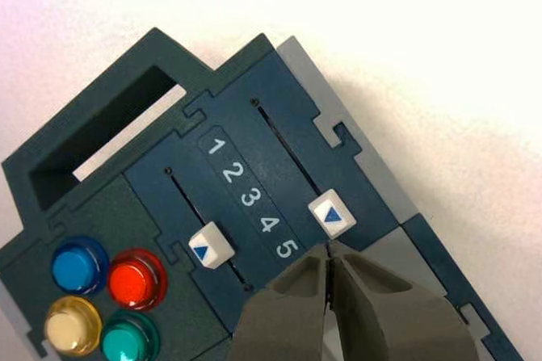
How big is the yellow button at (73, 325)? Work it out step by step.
Real size ≈ 3.0 cm
Endpoints: (68, 355), (78, 297)
Size in the image = √((78 − 68)² + (355 − 297)²) = 59 px
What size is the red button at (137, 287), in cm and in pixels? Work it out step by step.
Real size ≈ 3.0 cm
Endpoints: (137, 249), (137, 309)
Size in the image = 309 − 249 = 60 px
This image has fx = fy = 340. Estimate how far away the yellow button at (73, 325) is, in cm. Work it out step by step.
Depth = focal length × real size / size in the image = 340 × 3.0 / 59 = 17.3 cm
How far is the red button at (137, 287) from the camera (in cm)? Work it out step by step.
Depth = focal length × real size / size in the image = 340 × 3.0 / 60 = 17.0 cm
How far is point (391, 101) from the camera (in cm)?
23.6
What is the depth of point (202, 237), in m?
0.155
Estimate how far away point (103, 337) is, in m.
0.174
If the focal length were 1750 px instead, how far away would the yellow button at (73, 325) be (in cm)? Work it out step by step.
Depth = focal length × real size / size in the image = 1750 × 3.0 / 59 = 89.0 cm
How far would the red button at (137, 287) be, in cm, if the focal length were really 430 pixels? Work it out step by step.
Depth = focal length × real size / size in the image = 430 × 3.0 / 60 = 21.5 cm
